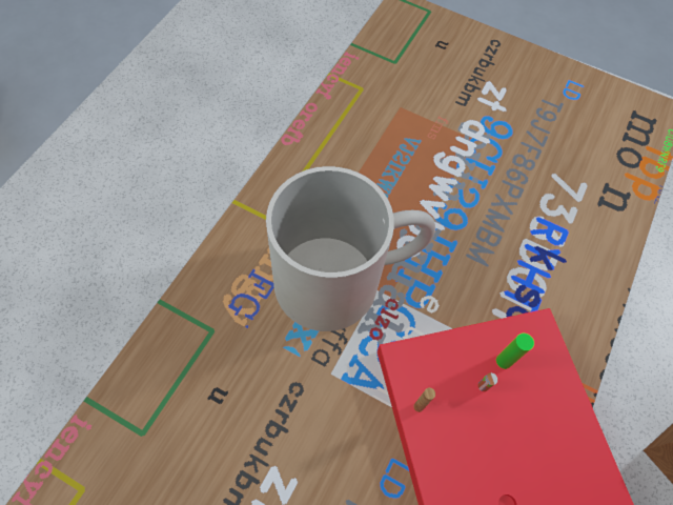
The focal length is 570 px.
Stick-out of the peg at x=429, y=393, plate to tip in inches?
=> 1.5
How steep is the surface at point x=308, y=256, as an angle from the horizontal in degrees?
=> 0
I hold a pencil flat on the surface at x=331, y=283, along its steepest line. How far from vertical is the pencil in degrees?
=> 0
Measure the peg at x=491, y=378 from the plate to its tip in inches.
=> 0.7
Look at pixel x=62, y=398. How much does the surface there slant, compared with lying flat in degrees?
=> 0
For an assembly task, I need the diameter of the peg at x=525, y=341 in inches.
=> 0.4
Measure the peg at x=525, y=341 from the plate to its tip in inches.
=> 1.7
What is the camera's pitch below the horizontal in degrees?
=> 63
